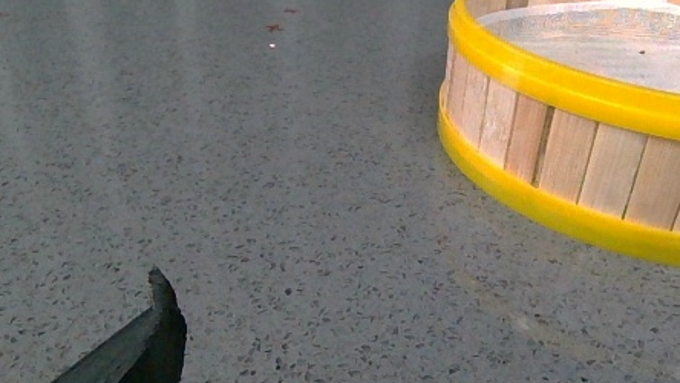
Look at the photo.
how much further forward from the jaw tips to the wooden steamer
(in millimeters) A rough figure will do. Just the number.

116

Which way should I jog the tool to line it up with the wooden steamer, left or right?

right

